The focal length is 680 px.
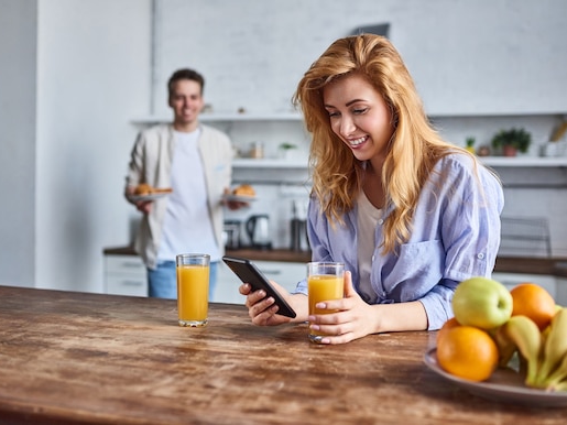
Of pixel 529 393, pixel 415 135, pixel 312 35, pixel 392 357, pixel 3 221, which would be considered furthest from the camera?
pixel 312 35

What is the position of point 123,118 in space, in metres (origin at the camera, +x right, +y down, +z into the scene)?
(-1.11, -0.65, 4.73)

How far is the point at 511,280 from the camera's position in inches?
149

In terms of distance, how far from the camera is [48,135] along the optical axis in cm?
390

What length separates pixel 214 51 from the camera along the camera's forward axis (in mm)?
4958

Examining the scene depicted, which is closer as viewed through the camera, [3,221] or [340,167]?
[340,167]

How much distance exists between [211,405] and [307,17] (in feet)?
13.3

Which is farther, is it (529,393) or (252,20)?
(252,20)

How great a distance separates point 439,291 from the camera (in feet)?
5.52

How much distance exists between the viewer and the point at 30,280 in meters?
3.85

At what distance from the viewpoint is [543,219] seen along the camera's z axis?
4.38 metres

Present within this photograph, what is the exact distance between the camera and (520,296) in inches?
47.4

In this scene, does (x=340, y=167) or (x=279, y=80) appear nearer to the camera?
(x=340, y=167)

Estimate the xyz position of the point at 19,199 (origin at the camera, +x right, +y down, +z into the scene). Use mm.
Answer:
(-1498, -72, 3864)

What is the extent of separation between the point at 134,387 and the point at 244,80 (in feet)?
12.9

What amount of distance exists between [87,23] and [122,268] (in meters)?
1.56

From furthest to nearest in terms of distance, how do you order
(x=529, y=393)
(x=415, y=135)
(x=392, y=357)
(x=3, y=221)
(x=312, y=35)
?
(x=312, y=35)
(x=3, y=221)
(x=415, y=135)
(x=392, y=357)
(x=529, y=393)

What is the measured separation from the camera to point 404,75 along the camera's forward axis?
1750 millimetres

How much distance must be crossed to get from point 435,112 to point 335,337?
10.4 feet

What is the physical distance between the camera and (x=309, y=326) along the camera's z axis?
58.4 inches

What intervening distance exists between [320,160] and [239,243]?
2754mm

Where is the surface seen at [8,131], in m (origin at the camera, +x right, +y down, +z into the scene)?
(-1.57, -0.46, 3.88)

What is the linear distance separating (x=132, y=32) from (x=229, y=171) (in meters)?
1.42
